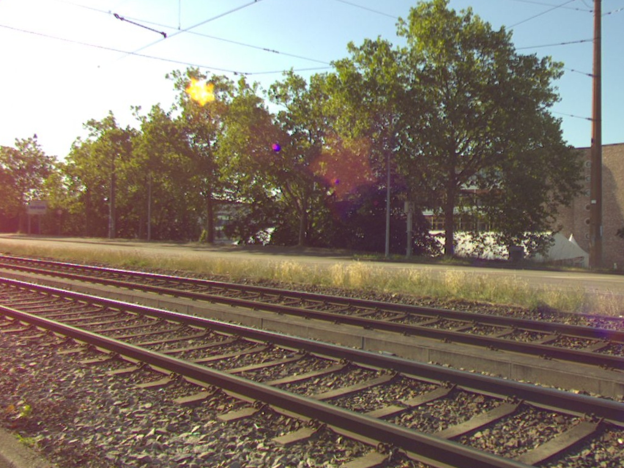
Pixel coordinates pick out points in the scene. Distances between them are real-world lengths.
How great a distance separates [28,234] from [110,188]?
74.1 feet

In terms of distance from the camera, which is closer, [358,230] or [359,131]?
[359,131]

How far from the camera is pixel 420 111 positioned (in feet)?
104

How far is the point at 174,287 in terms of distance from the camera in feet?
49.8

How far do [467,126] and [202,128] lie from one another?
23023 mm

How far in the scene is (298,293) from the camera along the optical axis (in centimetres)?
1198

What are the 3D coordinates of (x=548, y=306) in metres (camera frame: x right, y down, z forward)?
(3.77, 1.14, 9.38)

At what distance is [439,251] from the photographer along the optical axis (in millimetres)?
39880

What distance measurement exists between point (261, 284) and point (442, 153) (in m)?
18.2

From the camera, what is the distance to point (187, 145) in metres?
48.7

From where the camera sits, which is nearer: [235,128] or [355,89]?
[355,89]

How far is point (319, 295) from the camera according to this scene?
1298cm

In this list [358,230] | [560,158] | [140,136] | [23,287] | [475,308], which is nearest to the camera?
[475,308]

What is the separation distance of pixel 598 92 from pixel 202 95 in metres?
33.3

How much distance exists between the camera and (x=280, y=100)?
134ft

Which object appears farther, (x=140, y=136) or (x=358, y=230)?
(x=140, y=136)

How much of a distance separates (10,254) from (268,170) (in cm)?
1539

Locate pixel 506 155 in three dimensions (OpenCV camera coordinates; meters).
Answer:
(9.81, -3.85, 29.82)

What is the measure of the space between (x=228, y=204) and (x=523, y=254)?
30.0m

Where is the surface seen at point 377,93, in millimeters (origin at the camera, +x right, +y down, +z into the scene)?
(3605, -7445, 32806)

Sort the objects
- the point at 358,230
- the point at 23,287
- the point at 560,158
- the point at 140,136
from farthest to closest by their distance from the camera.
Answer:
the point at 140,136
the point at 358,230
the point at 560,158
the point at 23,287

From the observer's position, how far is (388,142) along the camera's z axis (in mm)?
32137

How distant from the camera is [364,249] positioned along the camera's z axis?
127ft
